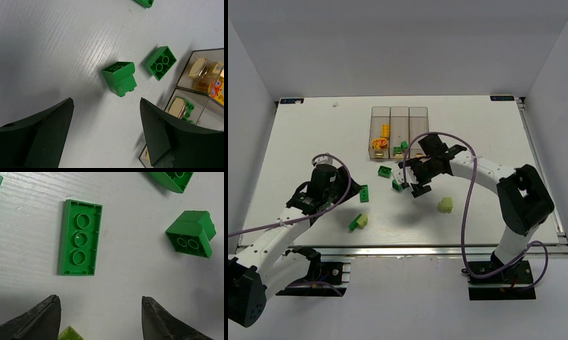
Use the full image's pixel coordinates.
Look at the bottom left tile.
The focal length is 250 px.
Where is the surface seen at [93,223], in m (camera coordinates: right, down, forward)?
(-0.016, -0.029, 0.231)

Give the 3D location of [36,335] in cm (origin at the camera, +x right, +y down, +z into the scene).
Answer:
(-3.0, 3.2, 9.9)

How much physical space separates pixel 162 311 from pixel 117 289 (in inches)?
5.97

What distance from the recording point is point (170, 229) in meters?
0.29

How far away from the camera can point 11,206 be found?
199 mm

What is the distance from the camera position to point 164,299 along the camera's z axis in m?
0.31

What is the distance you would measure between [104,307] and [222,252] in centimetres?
19.4

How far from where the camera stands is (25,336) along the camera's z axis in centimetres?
8.6

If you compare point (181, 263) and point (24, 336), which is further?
point (181, 263)

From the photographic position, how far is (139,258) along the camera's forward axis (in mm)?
275

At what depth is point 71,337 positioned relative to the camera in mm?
227

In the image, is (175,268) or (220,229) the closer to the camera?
(175,268)

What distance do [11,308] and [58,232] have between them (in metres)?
0.08

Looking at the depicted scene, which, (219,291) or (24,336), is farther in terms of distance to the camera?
(219,291)

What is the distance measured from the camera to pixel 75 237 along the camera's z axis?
0.720 ft

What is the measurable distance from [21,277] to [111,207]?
0.346 ft

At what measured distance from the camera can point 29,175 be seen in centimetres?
20.2
